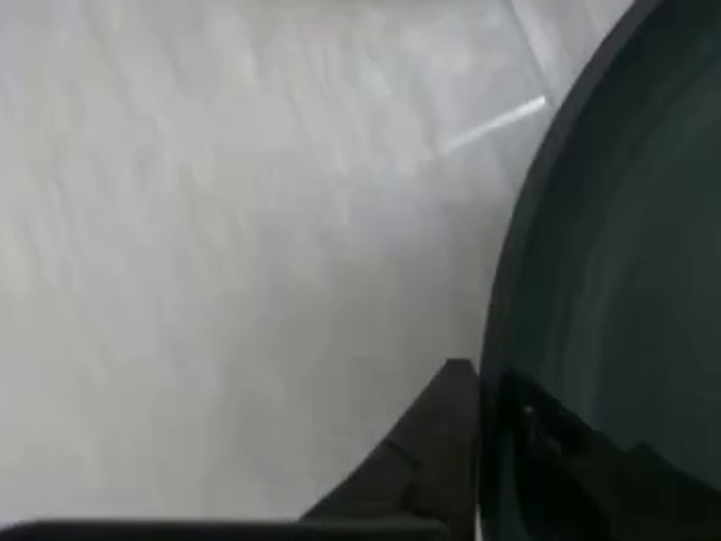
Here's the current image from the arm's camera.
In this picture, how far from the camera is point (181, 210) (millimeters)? 131mm
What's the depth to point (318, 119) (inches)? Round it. 5in
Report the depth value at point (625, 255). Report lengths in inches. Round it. 4in
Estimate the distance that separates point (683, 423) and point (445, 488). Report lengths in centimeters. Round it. 7cm
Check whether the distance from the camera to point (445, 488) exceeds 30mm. yes
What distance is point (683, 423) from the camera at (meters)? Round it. 0.11m
